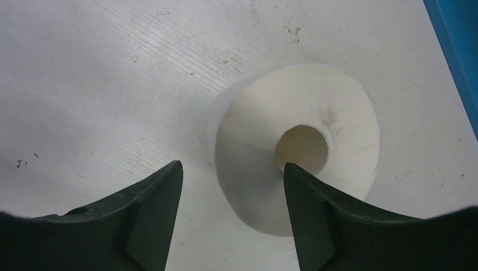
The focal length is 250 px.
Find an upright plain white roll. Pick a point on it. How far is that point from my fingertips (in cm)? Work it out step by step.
Where the fingertips would meet: pixel (232, 165), depth ≈ 14.9 cm
Upright plain white roll: pixel (253, 124), depth ≈ 14.4 cm
Ahead = object depth − fingertip depth = 14.4 − 14.9 = -0.5 cm
Right of the fingertips ≈ 1.3 cm
Down from the fingertips ≈ -2.4 cm
Total distance = √(ahead² + right² + down²) = √((-0.5)² + 1.3² + (-2.4)²) = 2.8 cm
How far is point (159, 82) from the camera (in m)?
0.229
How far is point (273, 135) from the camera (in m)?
0.147
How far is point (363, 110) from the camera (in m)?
0.154
